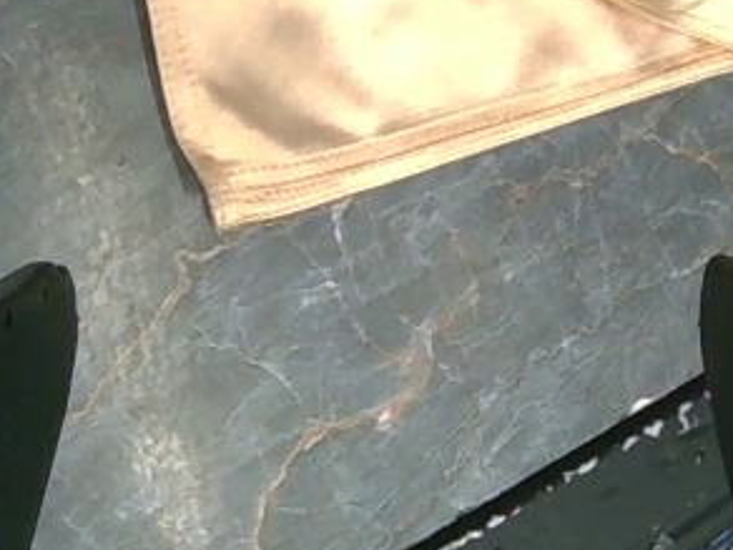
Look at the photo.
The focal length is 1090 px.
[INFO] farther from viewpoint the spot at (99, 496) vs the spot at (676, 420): The spot at (676, 420)
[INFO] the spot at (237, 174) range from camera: 29cm
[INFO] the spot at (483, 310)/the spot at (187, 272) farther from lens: The spot at (483, 310)
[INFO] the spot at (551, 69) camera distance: 34cm
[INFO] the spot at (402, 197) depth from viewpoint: 32cm
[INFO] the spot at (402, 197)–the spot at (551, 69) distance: 7cm
